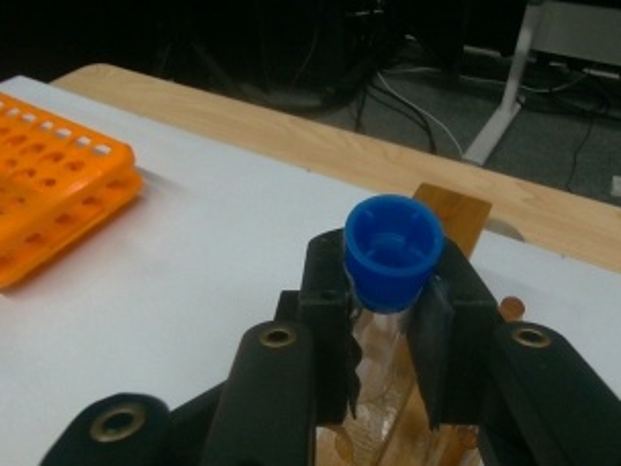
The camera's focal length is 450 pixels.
<question>For my lab report, what is the width of the blue cap in cm? Roughly is fine.</question>
<answer>2 centimetres</answer>
